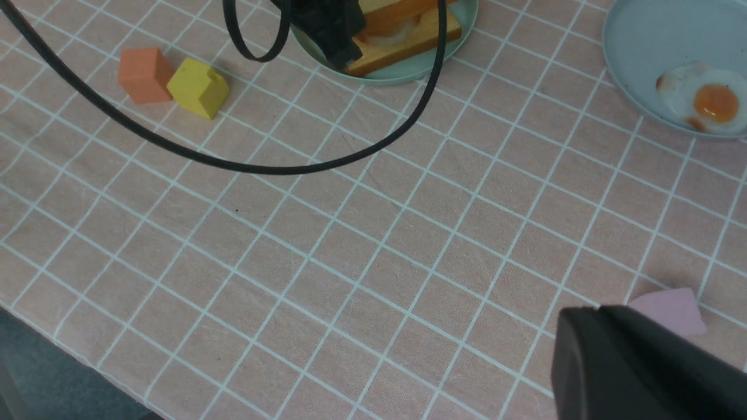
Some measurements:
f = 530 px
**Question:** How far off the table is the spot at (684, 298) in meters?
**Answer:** 0.04 m

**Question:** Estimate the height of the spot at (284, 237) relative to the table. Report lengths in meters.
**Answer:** 0.00 m

